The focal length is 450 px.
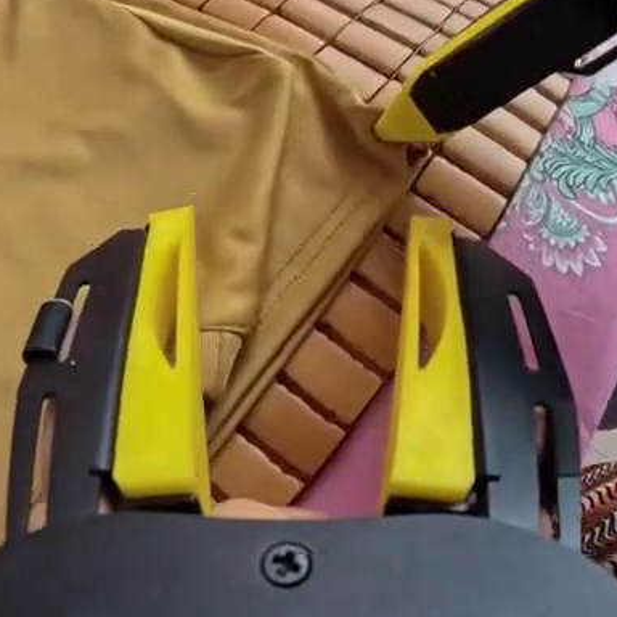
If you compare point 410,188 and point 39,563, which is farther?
point 410,188

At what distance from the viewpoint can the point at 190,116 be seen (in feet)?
0.679

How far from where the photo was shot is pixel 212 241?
19.0 cm

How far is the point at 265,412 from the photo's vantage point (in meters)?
0.185

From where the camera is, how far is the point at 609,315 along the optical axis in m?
0.212

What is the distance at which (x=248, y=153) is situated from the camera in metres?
0.199

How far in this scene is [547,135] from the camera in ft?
0.735

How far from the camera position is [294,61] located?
205 millimetres

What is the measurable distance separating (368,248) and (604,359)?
0.141m

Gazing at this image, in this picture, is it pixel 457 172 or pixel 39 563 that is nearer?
pixel 39 563

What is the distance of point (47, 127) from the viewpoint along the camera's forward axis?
0.212 metres

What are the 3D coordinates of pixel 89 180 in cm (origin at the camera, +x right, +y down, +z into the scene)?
(-11.0, -6.0, 20.4)

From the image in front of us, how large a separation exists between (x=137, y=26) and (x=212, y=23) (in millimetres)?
47

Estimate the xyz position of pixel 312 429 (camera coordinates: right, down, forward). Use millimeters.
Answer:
(2, 49, 183)

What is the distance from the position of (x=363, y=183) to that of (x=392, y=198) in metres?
0.015

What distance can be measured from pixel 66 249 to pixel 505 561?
0.684 ft

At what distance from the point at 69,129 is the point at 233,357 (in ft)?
0.502

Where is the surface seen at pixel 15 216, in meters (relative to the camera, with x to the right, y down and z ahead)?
(-0.150, -0.041, 0.200)

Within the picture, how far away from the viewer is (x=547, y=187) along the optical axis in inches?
8.52

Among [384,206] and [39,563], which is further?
[384,206]

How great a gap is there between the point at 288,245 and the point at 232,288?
1.32 inches
